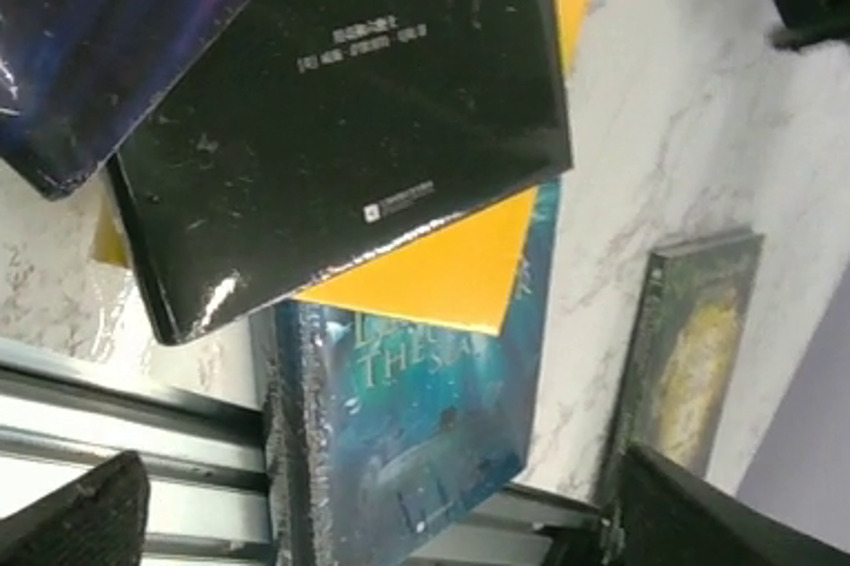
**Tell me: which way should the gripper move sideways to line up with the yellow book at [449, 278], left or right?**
right

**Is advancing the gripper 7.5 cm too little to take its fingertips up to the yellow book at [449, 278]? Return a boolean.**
true

